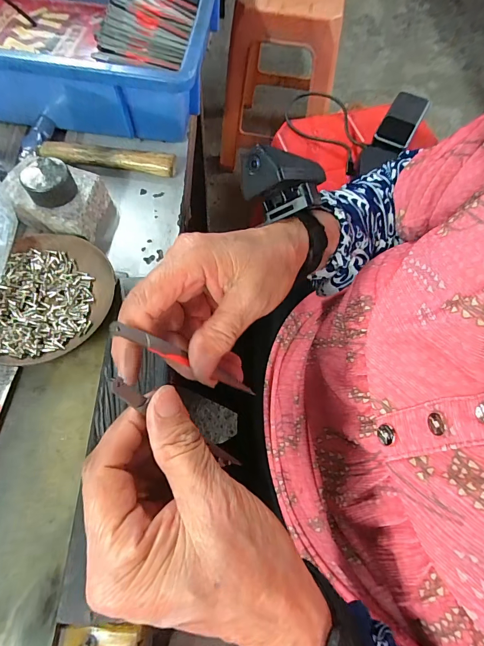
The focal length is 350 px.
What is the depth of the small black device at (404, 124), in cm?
54.4
